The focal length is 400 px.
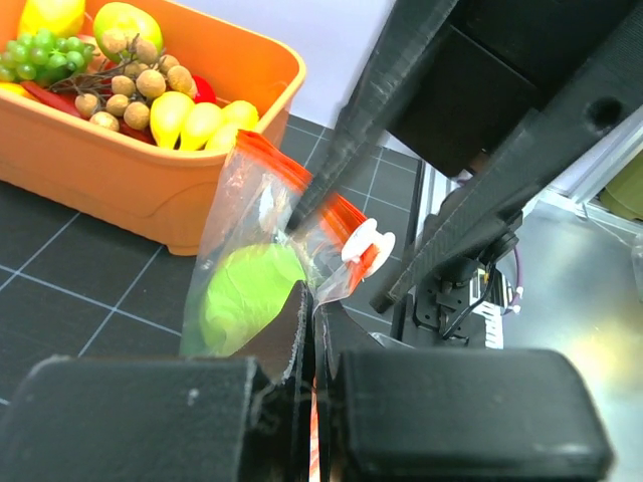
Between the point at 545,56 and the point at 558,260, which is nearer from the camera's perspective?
the point at 545,56

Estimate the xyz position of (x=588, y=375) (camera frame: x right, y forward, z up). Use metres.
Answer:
(0.332, 0.487, -0.165)

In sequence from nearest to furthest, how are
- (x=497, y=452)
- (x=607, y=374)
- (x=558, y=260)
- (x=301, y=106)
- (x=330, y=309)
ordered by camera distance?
(x=497, y=452), (x=330, y=309), (x=607, y=374), (x=558, y=260), (x=301, y=106)

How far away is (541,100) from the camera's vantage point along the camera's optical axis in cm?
13.4

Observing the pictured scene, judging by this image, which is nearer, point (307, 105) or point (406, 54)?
point (406, 54)

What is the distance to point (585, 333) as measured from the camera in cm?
53.0

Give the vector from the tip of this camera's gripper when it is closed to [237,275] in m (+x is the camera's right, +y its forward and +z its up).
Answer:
(-0.038, 0.044, 0.002)

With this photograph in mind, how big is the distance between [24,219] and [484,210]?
507 mm

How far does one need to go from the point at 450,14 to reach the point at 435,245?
82 mm

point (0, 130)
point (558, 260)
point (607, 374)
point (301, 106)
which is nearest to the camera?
point (0, 130)

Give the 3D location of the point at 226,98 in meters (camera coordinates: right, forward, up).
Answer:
(-0.138, 0.568, 0.209)

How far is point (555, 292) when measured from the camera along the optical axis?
56.8 cm

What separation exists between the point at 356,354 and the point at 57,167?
0.44 meters

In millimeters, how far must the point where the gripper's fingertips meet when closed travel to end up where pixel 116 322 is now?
323

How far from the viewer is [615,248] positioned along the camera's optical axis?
67.2 centimetres

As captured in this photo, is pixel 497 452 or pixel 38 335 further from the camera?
pixel 38 335

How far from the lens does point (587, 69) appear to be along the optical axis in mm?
106

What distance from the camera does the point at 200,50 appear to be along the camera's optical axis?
53.1cm

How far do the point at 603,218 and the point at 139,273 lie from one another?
0.77 meters

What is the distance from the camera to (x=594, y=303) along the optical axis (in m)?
0.57

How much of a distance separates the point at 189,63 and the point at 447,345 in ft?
1.66

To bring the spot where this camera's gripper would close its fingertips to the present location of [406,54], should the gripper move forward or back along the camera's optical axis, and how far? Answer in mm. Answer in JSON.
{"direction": "back", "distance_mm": 34}

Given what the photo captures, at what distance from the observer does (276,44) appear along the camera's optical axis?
49.5 cm

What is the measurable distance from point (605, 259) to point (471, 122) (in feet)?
2.12

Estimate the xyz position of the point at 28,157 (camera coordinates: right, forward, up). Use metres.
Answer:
(-0.292, 0.387, 0.086)

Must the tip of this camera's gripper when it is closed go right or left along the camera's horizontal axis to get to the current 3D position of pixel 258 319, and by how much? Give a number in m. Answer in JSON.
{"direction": "left", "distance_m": 0.026}

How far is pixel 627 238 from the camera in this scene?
69.5 cm
